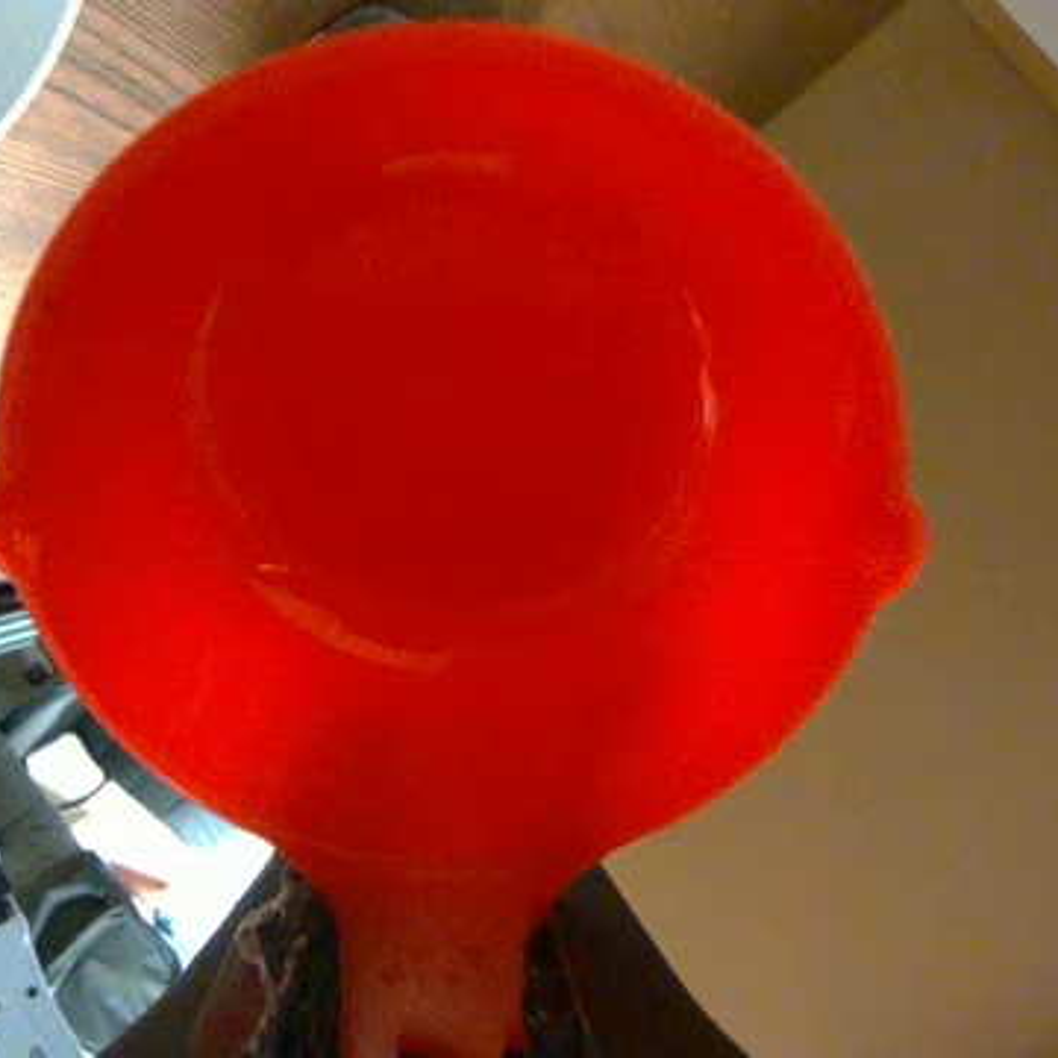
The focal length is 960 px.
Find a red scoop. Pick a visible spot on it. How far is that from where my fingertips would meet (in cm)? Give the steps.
Where the fingertips would meet: pixel (444, 868), depth ≈ 9.5 cm
Red scoop: pixel (448, 527), depth ≈ 8.9 cm
Ahead = object depth - fingertip depth = 8.9 - 9.5 = -0.6 cm
Right of the fingertips ≈ 0.0 cm
Down from the fingertips ≈ -3.4 cm
Total distance = √(ahead² + right² + down²) = √((-0.6)² + 0.0² + (-3.4)²) = 3.5 cm
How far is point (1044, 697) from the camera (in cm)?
74.0
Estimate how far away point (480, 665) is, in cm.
9.0
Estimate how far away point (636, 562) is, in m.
0.089
